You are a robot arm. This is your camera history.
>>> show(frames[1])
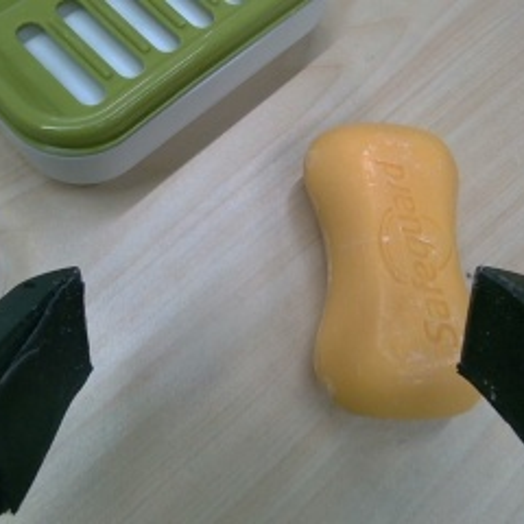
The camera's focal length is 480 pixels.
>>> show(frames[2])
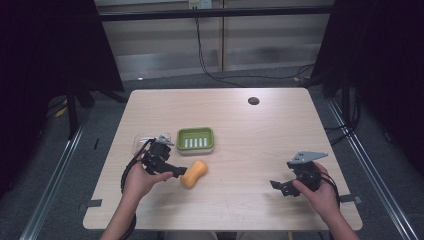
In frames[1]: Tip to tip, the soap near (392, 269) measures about 8.8 cm.
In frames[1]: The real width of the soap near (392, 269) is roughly 3.7 cm.
